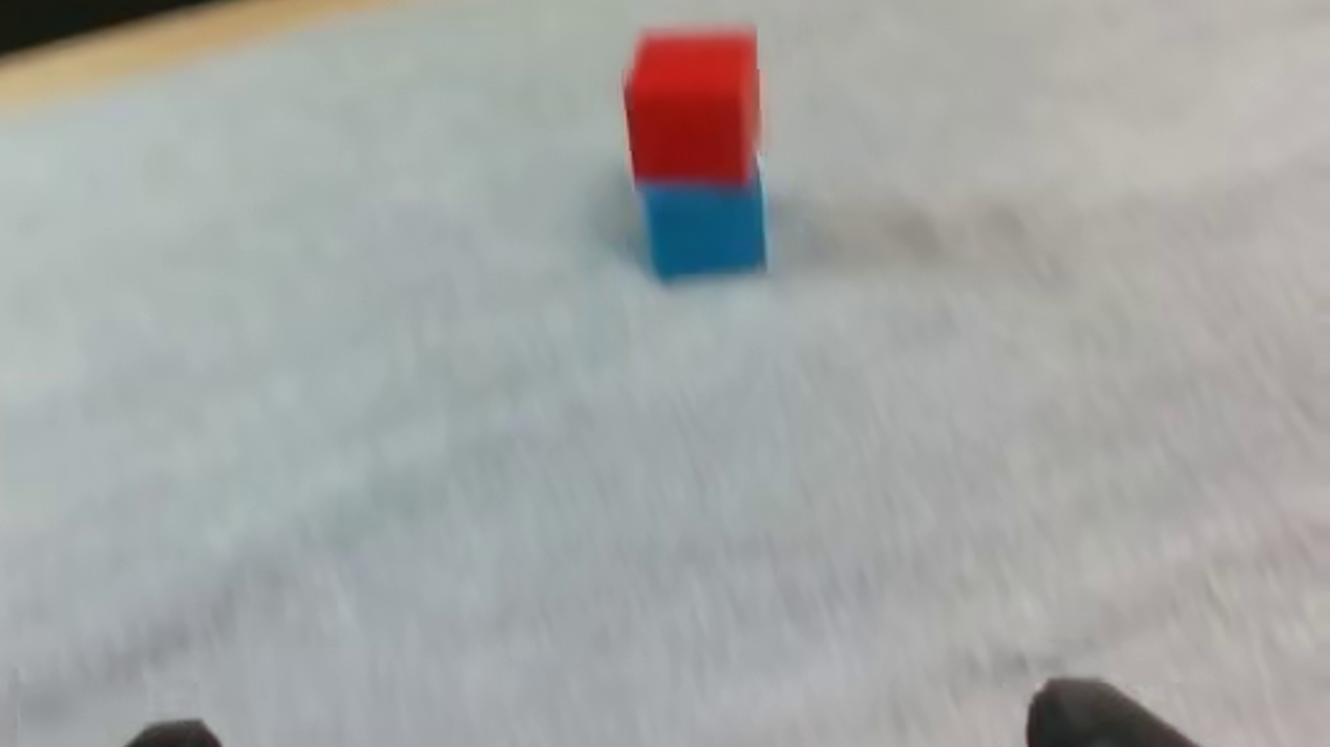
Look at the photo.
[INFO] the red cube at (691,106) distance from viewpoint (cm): 49.9
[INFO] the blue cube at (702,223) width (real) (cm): 4.0
